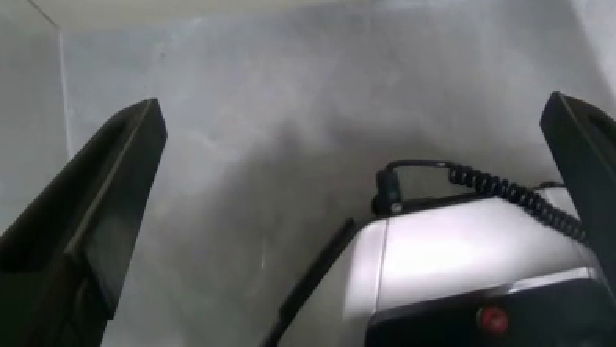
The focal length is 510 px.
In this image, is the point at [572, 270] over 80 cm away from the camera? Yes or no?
No.
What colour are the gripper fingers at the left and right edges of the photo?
The gripper fingers are black.
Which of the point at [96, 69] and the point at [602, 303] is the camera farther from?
The point at [96, 69].
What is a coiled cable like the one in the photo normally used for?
It normally carries power or signals while being able to stretch and spring back.
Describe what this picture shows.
Two dark gripper fingers frame a view of a smooth grey surface, with a pale, dark-trimmed device with a coiled cable at the lower right.
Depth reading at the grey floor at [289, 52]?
74.3 cm.
